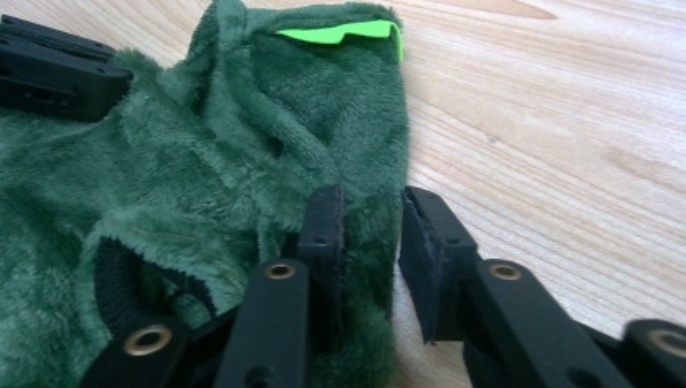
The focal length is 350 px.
Is it the case that point (460,277) lies farther from the camera than point (554,207)?
a. No
b. Yes
=> a
Tell me if point (334,101) is nearer to the camera than 5 centimetres.
a. Yes
b. No
=> b
distance camera point (416,20)
a. 9.9 centimetres
b. 15.0 centimetres
=> b
How far off is point (471,180) from whoever took this picture?
a. 50.0 centimetres
b. 24.2 centimetres
c. 11.7 centimetres
=> c
Depth estimate for point (539,183), please.
a. 11.3 centimetres
b. 4.4 centimetres
c. 7.1 centimetres
d. 18.1 centimetres
=> a
